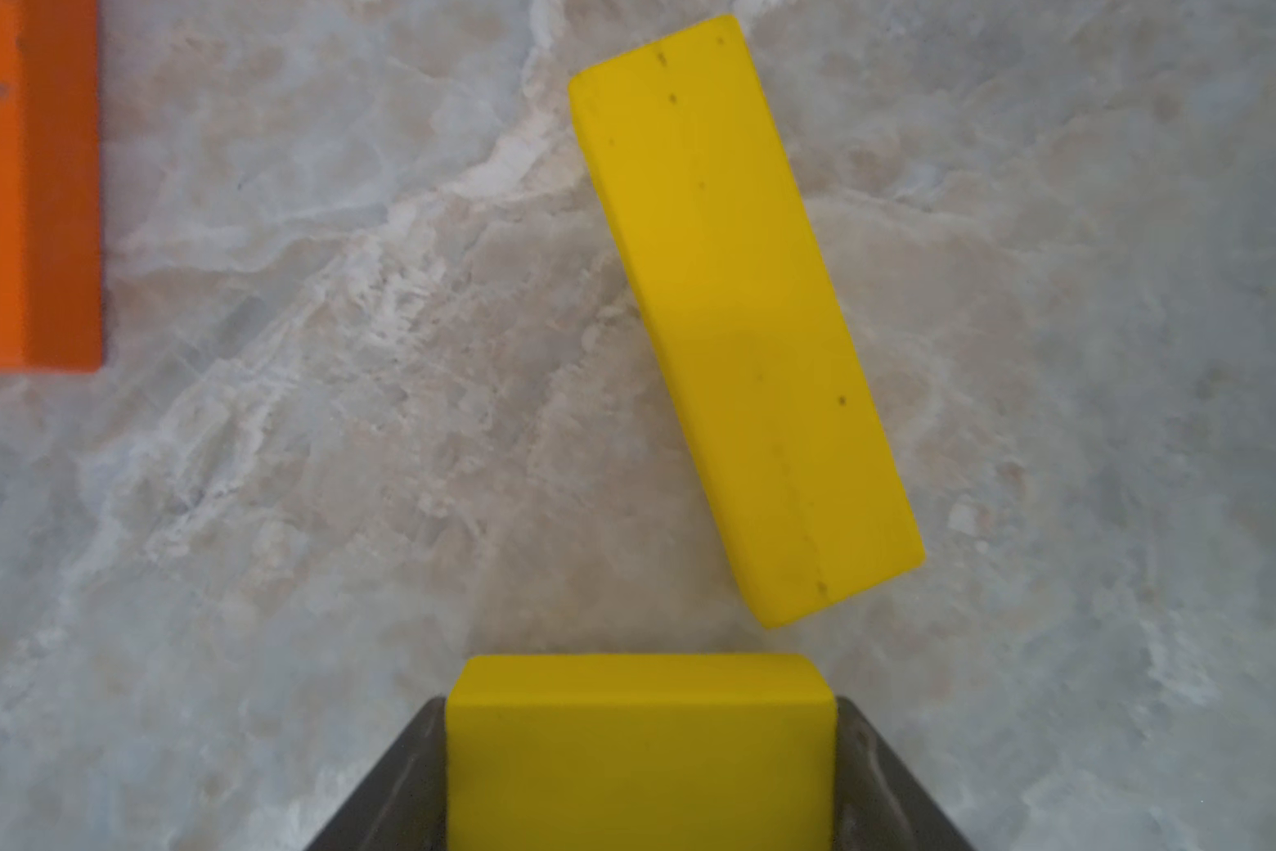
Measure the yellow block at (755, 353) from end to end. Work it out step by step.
Physical size ≈ 9.1 cm
Endpoints: (645, 46), (843, 596)
Apparent size = sqrt((843 - 645)^2 + (596 - 46)^2) = 585 px
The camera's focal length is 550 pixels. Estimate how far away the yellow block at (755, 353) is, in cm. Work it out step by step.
Distance = focal length * physical size / apparent size = 550 * 9.1 / 585 = 8.6 cm
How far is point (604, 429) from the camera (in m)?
0.10
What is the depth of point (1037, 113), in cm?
10.7
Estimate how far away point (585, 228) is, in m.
0.10
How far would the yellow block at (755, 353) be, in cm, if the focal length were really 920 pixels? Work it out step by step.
Distance = focal length * physical size / apparent size = 920 * 9.1 / 585 = 14.3 cm
